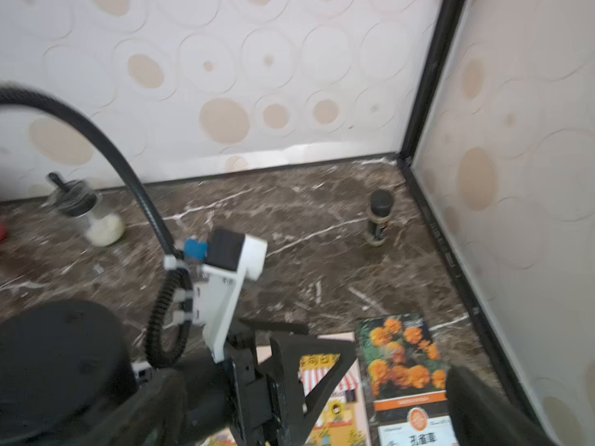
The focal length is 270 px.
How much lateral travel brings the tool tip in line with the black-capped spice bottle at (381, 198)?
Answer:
It's 108mm right.
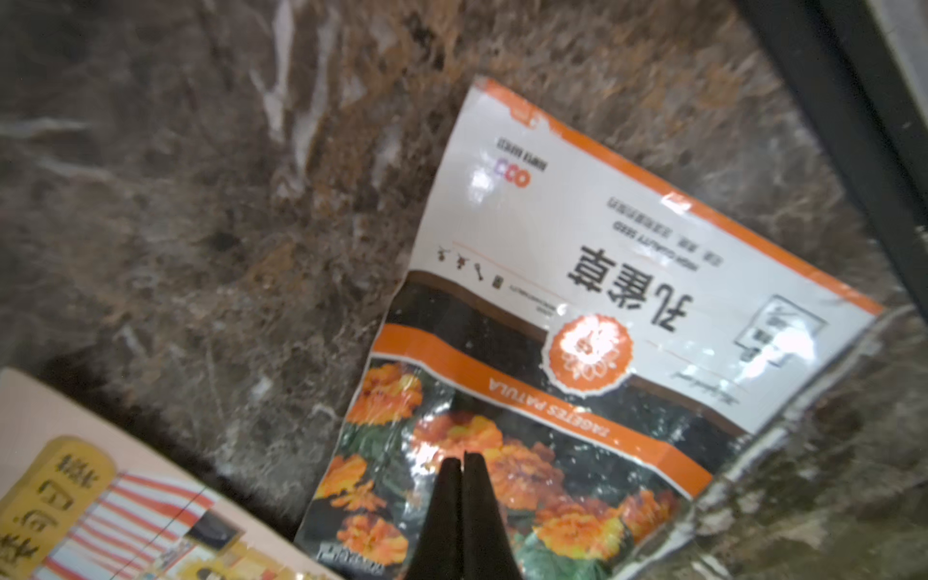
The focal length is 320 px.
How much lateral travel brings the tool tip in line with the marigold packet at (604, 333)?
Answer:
It's 38mm right.
